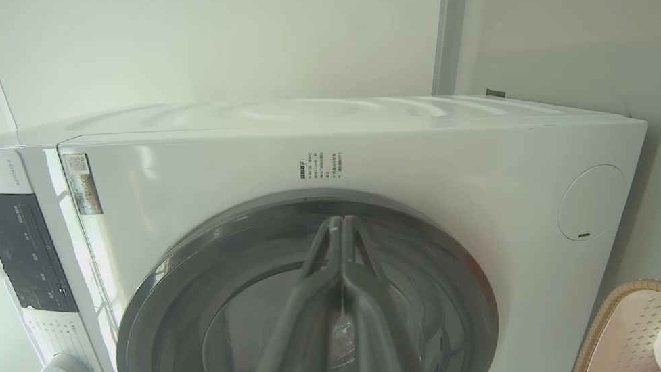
Query: If you stretched a string from the spot at pixel [30, 55] straight to the spot at pixel [392, 222], how long would it be?
Result: Best guess: 101.4 cm.
Query: What's the depth of the spot at pixel [284, 235] in this frame?
Result: That's 38.9 cm.
Query: How far does the camera sit from the spot at pixel [30, 55]?
Result: The spot at pixel [30, 55] sits about 87.6 cm away.
Query: How far off is the spot at pixel [466, 149] from whoever took this picture?
Result: 39.5 cm, roughly.
Query: How far off is the spot at pixel [206, 196] from whoever took this picture?
Result: I'd estimate 39.0 cm.
Query: What's the z-distance of the spot at pixel [392, 222] from the camera?
Result: About 38.5 cm.
Query: Depth of the spot at pixel [330, 47] from the viewer?
Result: About 92.7 cm.
